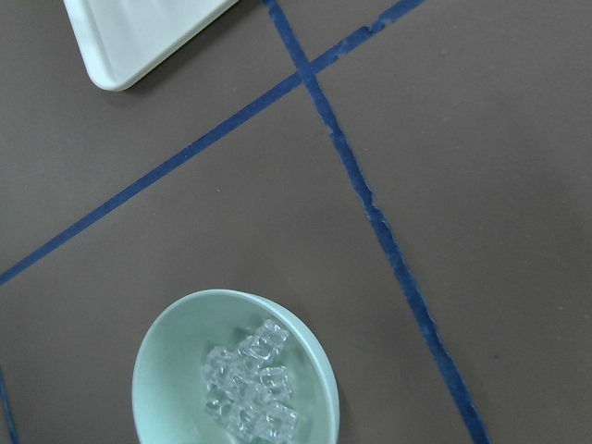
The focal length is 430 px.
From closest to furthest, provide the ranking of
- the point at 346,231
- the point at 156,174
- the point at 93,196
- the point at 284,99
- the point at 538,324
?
1. the point at 538,324
2. the point at 346,231
3. the point at 284,99
4. the point at 156,174
5. the point at 93,196

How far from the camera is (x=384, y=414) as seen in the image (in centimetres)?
26.5

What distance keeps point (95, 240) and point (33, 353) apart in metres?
0.132

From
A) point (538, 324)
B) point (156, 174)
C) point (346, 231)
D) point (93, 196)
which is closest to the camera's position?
point (538, 324)

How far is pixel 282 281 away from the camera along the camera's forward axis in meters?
0.297

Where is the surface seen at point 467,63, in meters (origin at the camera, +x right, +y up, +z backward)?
(0.101, 0.094, -0.254)

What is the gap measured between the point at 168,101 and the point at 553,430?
13.38 inches

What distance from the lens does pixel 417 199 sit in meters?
0.263

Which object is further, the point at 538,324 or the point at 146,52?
the point at 146,52

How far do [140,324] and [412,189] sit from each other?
23.9 cm

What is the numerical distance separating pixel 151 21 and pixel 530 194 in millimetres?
313

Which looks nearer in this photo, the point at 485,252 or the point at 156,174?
the point at 485,252

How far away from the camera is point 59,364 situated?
0.384 meters

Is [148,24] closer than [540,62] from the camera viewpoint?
No

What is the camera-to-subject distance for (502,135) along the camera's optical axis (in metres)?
0.245

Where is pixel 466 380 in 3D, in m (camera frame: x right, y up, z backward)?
(0.098, -0.093, -0.247)

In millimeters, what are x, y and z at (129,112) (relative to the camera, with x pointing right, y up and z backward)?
(-141, 92, -362)

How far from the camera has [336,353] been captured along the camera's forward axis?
279mm

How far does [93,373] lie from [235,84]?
27.0 centimetres

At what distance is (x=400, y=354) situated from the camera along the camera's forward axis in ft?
0.862

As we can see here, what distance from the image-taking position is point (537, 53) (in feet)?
0.784

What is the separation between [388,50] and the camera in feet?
0.897

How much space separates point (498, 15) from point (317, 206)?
0.156 m
